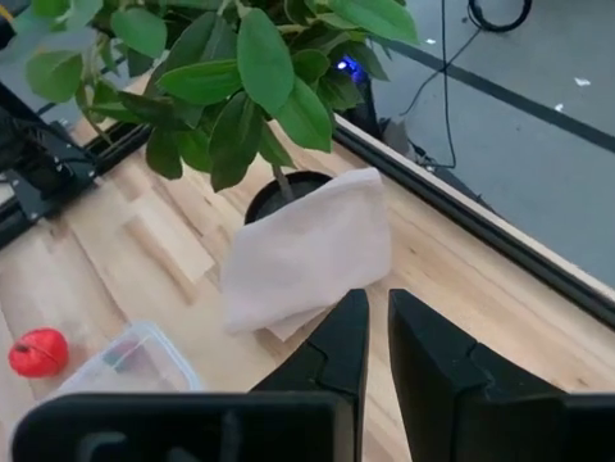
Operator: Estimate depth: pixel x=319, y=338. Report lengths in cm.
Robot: 8cm.
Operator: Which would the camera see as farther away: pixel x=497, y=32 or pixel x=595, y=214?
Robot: Pixel x=497, y=32.
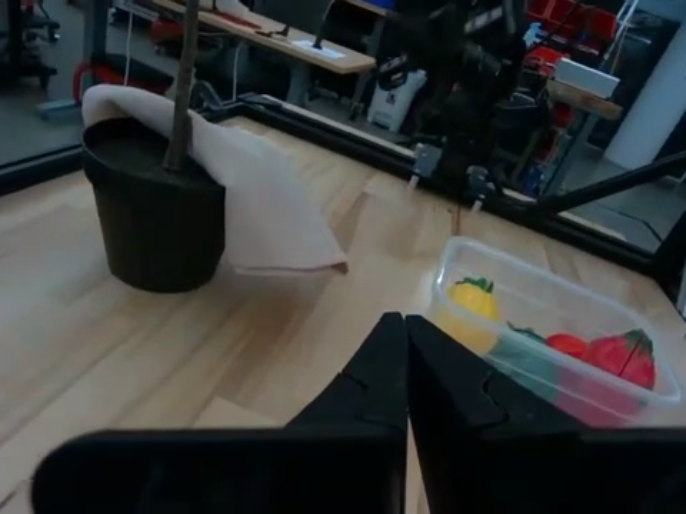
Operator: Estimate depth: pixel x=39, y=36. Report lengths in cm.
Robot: 351cm.
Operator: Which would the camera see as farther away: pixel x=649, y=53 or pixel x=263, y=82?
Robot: Pixel x=649, y=53.
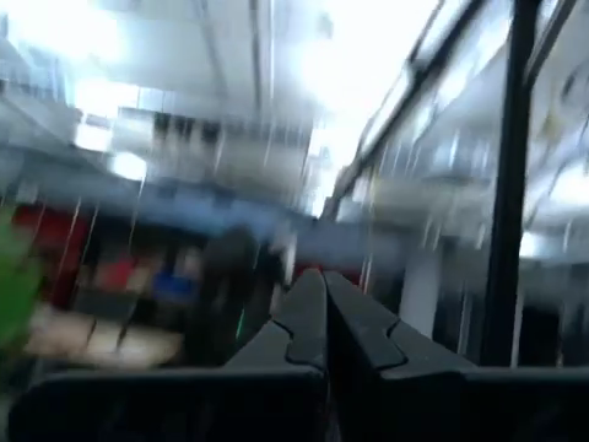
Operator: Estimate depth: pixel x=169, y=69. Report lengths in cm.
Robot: 275cm.
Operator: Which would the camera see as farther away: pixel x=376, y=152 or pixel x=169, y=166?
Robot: Pixel x=169, y=166.
